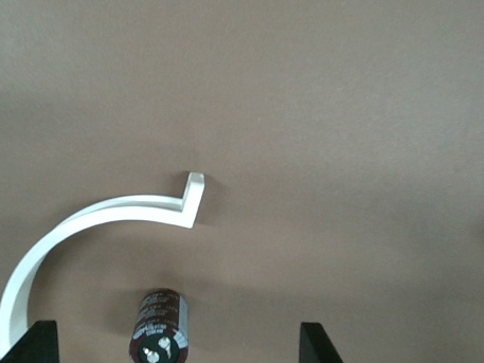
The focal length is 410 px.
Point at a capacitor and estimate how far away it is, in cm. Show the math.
Position in the image: (160, 332)
Edge pixels: (132, 332), (187, 332)
Span in pixels = 187 − 132 = 55 px
Physical span ≈ 2.7 cm
Distance = focal length × physical span / span in pixels = 410 × 2.7 / 55 = 20.1 cm
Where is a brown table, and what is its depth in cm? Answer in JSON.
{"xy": [339, 69], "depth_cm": 22.6}
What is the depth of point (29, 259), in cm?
21.5
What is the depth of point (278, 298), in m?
0.248
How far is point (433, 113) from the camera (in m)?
0.231
